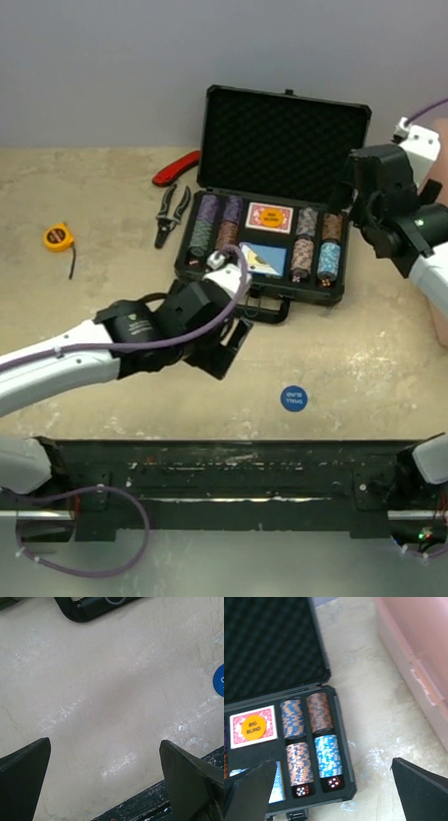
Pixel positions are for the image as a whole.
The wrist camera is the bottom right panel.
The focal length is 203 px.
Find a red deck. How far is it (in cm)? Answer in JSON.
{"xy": [241, 737], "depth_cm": 37.8}
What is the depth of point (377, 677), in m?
0.437
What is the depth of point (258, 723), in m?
0.379
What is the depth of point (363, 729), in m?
0.411
